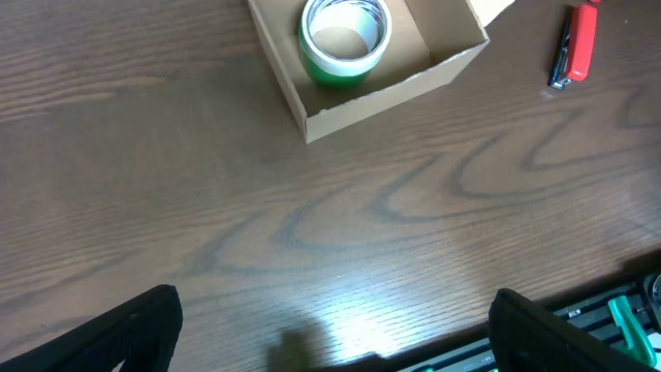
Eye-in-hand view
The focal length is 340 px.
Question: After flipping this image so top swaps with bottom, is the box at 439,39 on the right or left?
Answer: right

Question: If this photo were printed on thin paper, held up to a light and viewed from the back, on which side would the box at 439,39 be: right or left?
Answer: left

